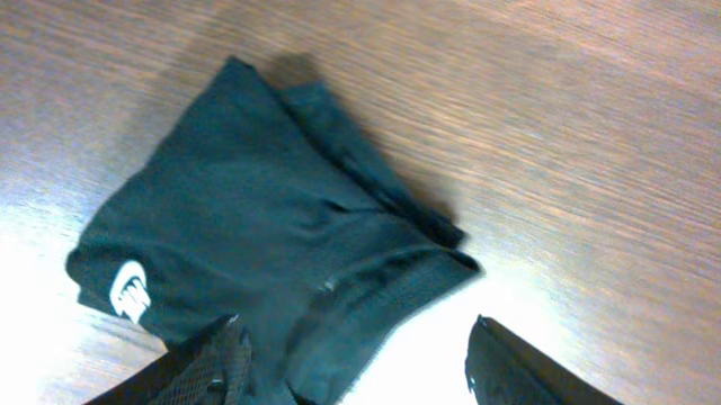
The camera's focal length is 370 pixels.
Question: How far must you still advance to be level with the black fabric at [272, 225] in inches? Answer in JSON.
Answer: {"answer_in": 3.9}

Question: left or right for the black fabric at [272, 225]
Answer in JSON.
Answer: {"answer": "left"}

